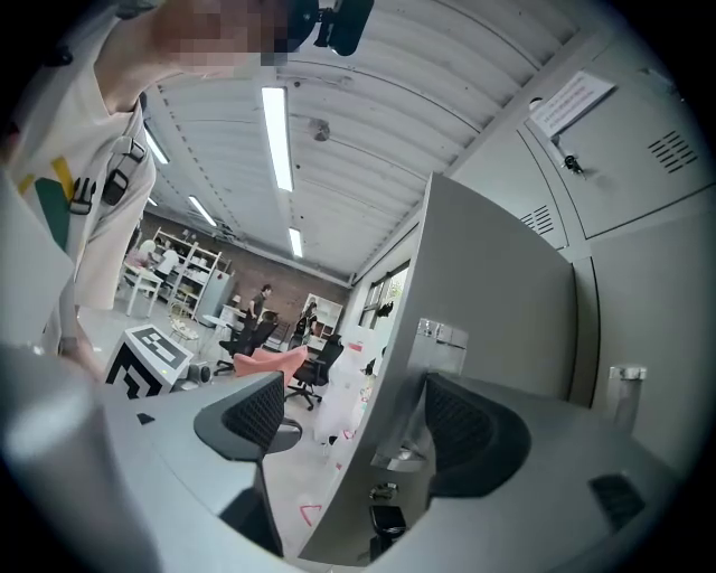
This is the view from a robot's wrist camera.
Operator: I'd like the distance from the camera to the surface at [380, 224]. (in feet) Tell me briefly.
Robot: Close to 8.3 ft.
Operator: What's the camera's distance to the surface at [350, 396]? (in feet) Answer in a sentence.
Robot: The depth is 5.0 ft.
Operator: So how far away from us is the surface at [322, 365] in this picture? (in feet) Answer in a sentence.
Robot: I'd estimate 7.5 ft.
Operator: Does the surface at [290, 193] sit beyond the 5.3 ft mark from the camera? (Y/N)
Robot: Y
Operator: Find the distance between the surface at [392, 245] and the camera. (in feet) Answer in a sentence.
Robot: The depth is 8.6 ft.
